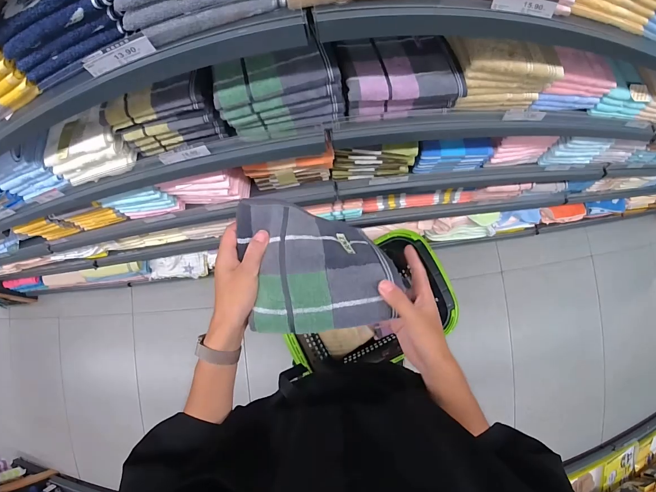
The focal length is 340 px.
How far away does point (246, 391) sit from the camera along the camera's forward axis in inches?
54.46

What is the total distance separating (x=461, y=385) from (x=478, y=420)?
61 mm

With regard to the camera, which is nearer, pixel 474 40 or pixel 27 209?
pixel 474 40

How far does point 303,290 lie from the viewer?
38.8 cm

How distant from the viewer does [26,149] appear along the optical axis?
0.490 meters

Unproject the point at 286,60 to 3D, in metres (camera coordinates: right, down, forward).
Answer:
(-0.058, -0.276, 0.455)

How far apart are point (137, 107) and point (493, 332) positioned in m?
1.558

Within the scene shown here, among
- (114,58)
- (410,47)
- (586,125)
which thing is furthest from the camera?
(586,125)

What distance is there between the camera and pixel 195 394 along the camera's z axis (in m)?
0.377

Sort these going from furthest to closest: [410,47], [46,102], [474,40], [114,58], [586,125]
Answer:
[586,125] > [410,47] > [474,40] > [46,102] > [114,58]

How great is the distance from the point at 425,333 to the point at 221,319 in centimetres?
23.5

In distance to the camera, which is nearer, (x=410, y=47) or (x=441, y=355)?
(x=441, y=355)

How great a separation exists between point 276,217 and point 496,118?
20.15 inches

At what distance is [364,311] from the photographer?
0.387m

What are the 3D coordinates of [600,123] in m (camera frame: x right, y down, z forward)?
(0.669, -0.299, 0.598)

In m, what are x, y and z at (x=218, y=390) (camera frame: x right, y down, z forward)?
(-0.135, 0.181, 0.386)

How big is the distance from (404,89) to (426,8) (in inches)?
7.37

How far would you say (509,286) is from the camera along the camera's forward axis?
1445 mm

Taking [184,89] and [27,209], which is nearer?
[184,89]

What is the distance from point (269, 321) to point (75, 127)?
0.547 meters

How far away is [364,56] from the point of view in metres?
0.516

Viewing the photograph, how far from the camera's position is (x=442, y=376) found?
364mm

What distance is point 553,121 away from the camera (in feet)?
1.975
